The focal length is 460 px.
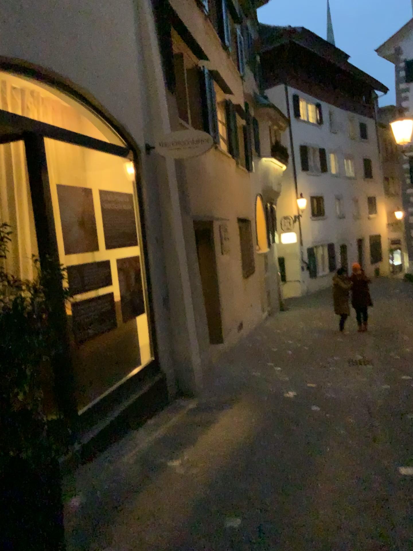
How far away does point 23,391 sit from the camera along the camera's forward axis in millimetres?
1651

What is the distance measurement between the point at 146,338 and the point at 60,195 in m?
1.76

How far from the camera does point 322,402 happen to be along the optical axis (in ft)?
15.3

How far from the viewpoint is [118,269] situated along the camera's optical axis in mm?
4125

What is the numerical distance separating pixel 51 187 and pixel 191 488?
2.28 metres

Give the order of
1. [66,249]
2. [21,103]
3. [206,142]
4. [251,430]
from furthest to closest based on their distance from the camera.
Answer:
[206,142]
[251,430]
[66,249]
[21,103]

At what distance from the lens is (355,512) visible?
258 cm

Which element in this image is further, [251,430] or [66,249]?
[251,430]

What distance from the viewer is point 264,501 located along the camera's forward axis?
270 cm

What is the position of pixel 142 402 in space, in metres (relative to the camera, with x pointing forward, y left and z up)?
(4.37, 0.61, -1.27)

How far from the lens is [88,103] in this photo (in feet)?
12.4

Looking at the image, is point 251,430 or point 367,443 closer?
point 367,443

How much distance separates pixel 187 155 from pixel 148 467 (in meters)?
2.93

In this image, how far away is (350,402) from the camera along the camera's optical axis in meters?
4.64

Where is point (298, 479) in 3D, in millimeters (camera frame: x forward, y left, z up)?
(2975, -606, -1364)

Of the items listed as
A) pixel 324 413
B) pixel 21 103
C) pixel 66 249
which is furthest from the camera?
pixel 324 413

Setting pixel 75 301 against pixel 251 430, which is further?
pixel 251 430

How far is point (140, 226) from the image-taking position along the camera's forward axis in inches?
179

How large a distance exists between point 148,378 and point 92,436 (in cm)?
116

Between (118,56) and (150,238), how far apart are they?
5.76ft

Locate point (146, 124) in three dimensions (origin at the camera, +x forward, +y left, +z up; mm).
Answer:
(4910, 634, 1547)

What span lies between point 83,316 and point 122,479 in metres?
1.21

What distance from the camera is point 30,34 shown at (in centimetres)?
303
